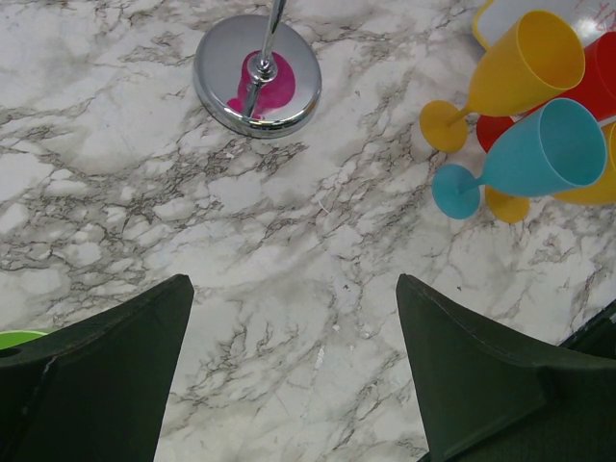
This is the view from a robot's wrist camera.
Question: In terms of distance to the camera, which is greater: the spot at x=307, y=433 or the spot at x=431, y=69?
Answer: The spot at x=431, y=69

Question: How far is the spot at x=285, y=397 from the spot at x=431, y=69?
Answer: Roughly 46.3 cm

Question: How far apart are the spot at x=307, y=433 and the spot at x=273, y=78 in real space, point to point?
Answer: Roughly 38.5 cm

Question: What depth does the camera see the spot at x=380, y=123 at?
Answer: Roughly 48.1 cm

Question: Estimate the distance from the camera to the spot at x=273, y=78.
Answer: Roughly 42.1 cm

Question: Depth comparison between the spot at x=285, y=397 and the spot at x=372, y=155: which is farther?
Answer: The spot at x=372, y=155

